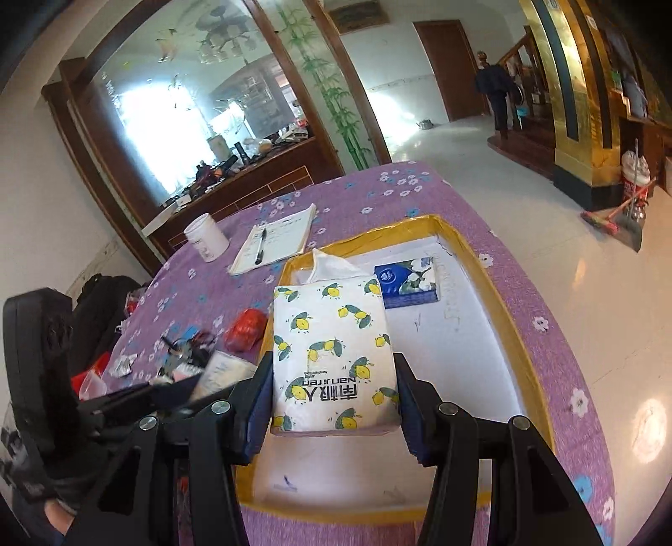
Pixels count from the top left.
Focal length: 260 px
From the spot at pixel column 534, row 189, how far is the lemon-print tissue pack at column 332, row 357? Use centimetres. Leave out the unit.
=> 223.6
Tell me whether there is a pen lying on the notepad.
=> Yes, a dark pen is lying on the notepad.
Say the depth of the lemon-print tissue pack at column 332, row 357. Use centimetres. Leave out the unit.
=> 10.2
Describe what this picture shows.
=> A black gripper holds a lemon-patterned tissue pack above a white tray with yellow edges on a table with a purple floral cloth, in a home with a shiny tiled floor.
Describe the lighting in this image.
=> Bright daylight, with glare and reflections
